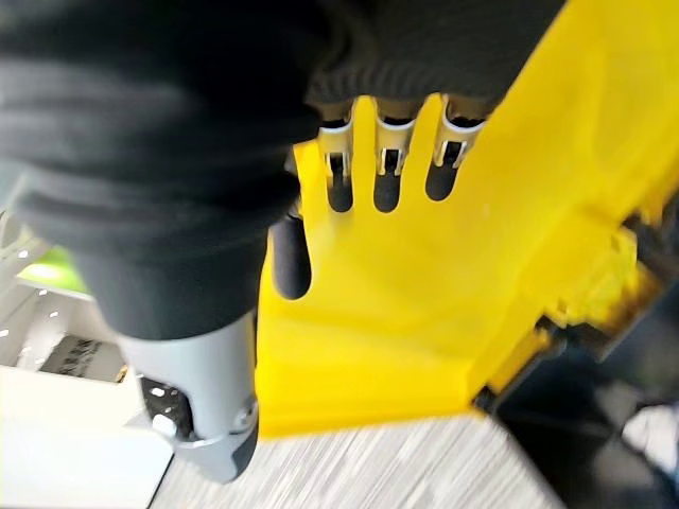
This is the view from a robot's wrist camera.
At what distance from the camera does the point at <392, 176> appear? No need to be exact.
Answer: 15cm.
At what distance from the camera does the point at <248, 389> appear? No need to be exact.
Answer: 9cm.
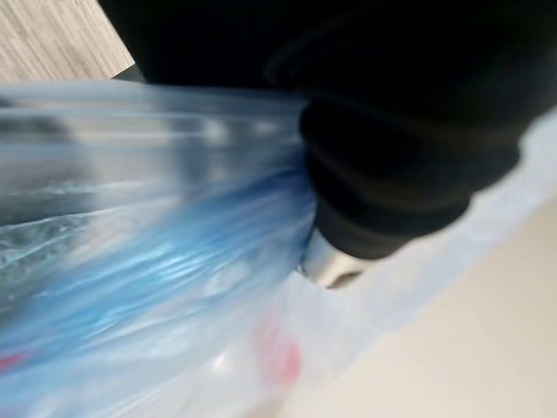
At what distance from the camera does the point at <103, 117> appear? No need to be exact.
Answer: 8cm.
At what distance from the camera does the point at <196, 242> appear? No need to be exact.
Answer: 10cm.
